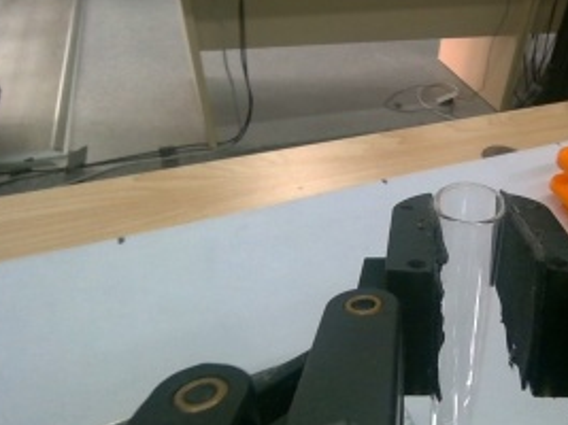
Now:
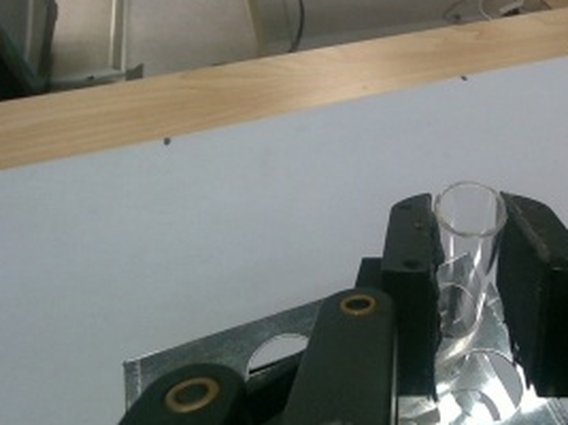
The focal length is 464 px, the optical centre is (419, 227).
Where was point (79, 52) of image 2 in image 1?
[20, 133]
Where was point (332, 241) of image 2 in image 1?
[267, 325]
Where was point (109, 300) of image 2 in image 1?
[62, 386]
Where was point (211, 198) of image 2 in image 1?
[160, 291]
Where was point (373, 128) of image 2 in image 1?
[305, 226]
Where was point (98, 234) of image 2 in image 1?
[54, 327]
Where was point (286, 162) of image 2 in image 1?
[228, 257]
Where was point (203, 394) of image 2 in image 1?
on the gripper
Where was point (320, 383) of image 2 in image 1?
on the gripper
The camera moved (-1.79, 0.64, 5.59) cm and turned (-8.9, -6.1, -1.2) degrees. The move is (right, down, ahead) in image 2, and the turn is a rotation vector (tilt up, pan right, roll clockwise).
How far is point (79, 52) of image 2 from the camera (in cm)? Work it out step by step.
In image 1: (20, 133)
Lens distortion: small
Corrected for the turn = (20, 133) rotated by (8.9, 6.1, 1.2) degrees = (87, 58)
Parallax in x = 87 − 79 = 8 px, too small to triangulate
Depth ≈ 149.2 cm
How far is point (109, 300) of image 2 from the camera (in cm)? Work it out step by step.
In image 1: (62, 386)
Lens distortion: small
Corrected for the turn = (62, 386) rotated by (8.9, 6.1, 1.2) degrees = (144, 295)
Parallax in x = 144 − 109 = 35 px
Pixels from centre = 144 − 419 = -275 px
Depth = (focal length × move right − pixels from centre × move ahead) / parallax = (464 × (-1.79) − (-275) × 5.59) / 35 = (-830.56 − (-1537.25)) / 35 = 706.69 / 35 = 20.2 cm
